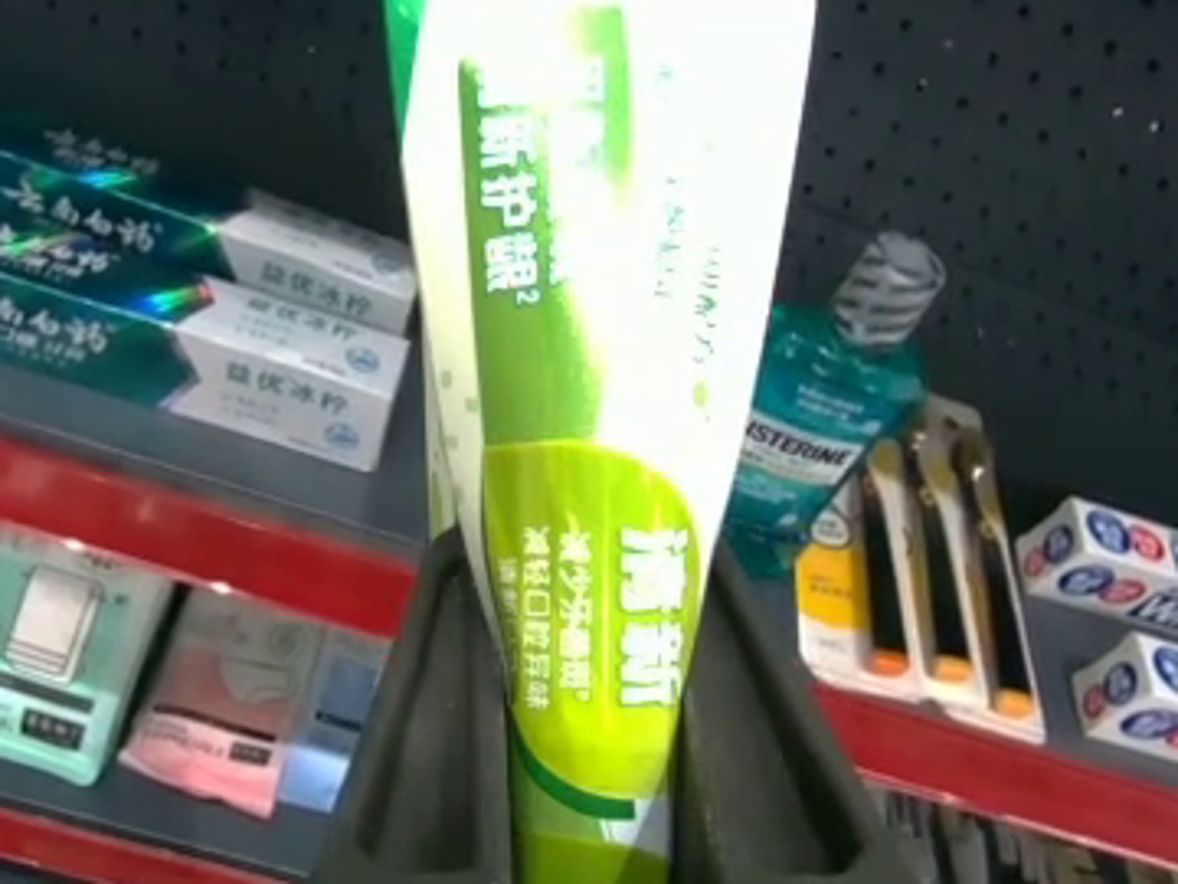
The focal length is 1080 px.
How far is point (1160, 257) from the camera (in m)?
0.635
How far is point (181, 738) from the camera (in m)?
0.810
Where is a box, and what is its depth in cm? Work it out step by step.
Pixel: (8, 289)
Opposite edges: (114, 393), (157, 262)
Apparent size = sqrt((157 - 114)**2 + (393 - 262)**2) = 138 px
Real size ~ 5.9 cm
Depth = focal length * real size / apparent size = 1080 * 5.9 / 138 = 46.2 cm
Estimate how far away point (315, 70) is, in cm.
63.0
